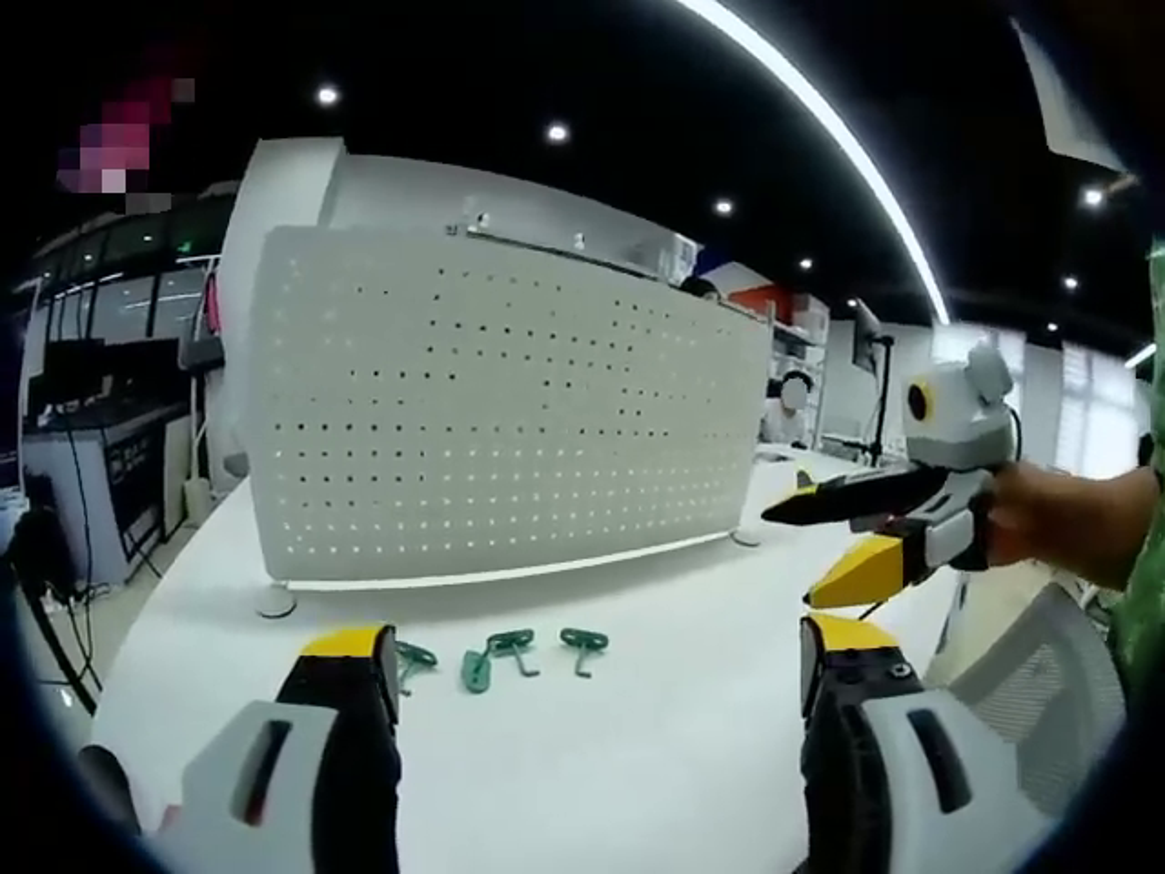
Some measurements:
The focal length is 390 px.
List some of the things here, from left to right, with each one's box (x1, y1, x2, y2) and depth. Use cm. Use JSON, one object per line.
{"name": "white pegboard", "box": [248, 228, 770, 581], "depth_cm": 35.0}
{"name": "green hook", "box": [395, 641, 439, 697], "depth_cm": 26.0}
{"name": "green hook", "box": [486, 630, 541, 677], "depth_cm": 30.5}
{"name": "green hook", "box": [561, 628, 610, 679], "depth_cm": 31.9}
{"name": "black monitor", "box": [852, 300, 883, 375], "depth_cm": 165.2}

